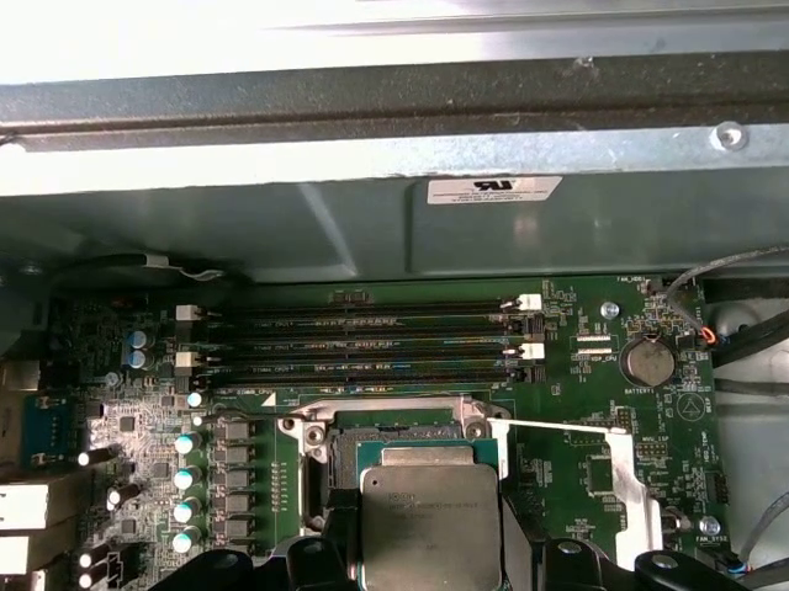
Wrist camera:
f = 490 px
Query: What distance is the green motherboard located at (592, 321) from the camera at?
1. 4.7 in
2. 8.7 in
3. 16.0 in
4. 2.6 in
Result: 2
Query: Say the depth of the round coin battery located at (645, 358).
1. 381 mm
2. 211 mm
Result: 2
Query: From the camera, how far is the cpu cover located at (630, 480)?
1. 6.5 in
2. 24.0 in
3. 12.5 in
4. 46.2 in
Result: 1
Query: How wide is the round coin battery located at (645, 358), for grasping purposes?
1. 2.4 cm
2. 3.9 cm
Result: 1
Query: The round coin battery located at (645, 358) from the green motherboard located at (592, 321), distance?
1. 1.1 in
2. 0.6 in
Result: 1
